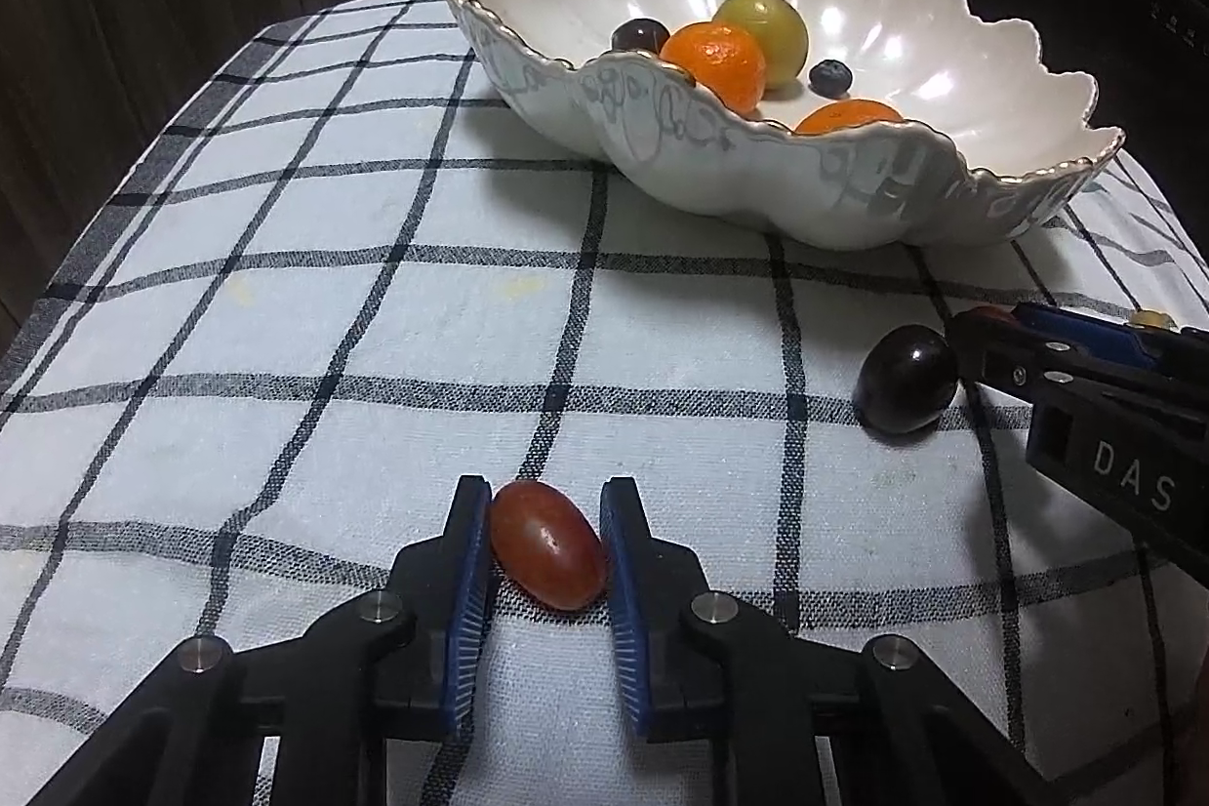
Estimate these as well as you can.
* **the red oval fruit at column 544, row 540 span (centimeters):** 2.8
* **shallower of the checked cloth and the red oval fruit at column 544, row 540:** red oval fruit
